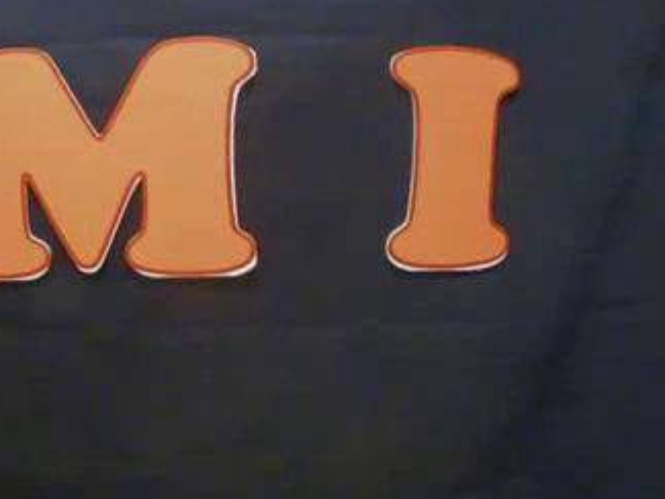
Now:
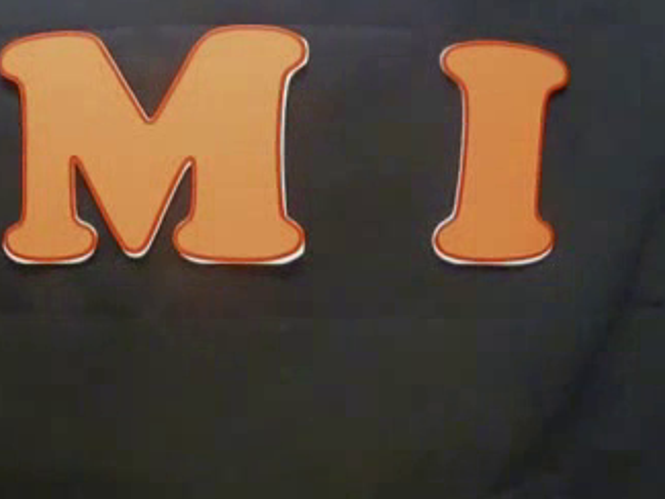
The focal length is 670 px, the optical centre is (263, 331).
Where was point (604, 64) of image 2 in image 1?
[557, 66]
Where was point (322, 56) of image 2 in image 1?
[270, 66]
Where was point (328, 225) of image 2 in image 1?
[280, 236]
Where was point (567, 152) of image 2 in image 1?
[521, 156]
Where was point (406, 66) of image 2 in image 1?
[355, 74]
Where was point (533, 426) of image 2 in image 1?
[493, 430]
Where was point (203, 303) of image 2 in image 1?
[158, 316]
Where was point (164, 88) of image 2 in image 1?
[113, 103]
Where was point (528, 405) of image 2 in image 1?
[488, 410]
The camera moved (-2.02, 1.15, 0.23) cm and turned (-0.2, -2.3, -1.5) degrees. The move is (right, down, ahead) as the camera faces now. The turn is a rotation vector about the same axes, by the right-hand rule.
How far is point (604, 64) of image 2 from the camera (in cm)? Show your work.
In image 1: (557, 66)
Lens distortion: too large to triangulate
Depth by eye ≈ 66.0 cm
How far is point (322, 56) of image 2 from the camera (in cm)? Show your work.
In image 1: (270, 66)
Lens distortion: too large to triangulate
Depth by eye ≈ 66.7 cm
